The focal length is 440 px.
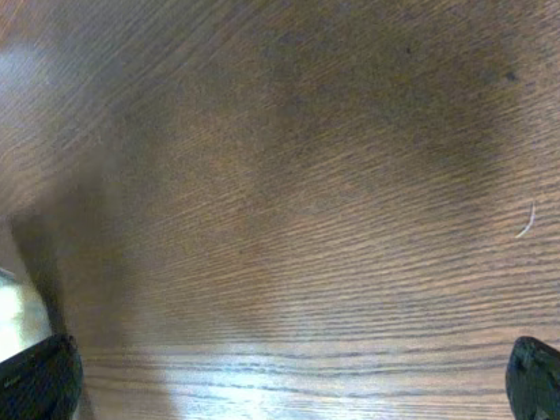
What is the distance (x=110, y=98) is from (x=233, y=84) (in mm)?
96

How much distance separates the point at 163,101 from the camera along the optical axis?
229 millimetres

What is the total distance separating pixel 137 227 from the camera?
0.896 feet

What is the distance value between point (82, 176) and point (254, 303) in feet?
0.509

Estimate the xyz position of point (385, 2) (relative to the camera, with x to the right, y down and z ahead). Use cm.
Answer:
(3.6, -7.2, 14.8)

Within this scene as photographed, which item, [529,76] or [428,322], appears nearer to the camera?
[529,76]

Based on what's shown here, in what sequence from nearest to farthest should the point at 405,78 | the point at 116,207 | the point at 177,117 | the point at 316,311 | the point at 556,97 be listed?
the point at 556,97, the point at 405,78, the point at 316,311, the point at 177,117, the point at 116,207

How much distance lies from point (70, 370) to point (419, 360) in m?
0.134

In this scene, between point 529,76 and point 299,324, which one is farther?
point 299,324

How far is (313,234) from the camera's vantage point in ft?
0.635

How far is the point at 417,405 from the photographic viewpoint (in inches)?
7.27

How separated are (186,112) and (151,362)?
181 mm

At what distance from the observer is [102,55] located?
25.0 centimetres

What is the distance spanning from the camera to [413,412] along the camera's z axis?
18.7 cm

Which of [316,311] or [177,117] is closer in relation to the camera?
[316,311]

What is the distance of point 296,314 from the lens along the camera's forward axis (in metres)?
0.213

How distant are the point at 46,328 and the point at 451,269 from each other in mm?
372

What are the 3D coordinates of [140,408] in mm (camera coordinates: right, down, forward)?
(-104, 148, 335)

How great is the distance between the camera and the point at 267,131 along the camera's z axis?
19.4 cm

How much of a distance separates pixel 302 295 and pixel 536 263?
0.101 metres

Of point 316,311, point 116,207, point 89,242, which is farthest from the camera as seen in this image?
point 89,242

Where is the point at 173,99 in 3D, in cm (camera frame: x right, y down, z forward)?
(-5.4, -5.6, 22.5)

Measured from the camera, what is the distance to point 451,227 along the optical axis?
155 millimetres
